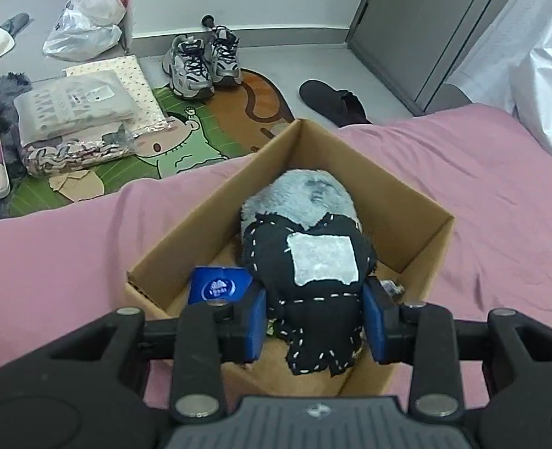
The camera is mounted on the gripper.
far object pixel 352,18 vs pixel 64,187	Pixel 352,18
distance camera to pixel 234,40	118 centimeters
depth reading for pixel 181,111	109 centimeters
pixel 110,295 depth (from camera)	29 centimeters
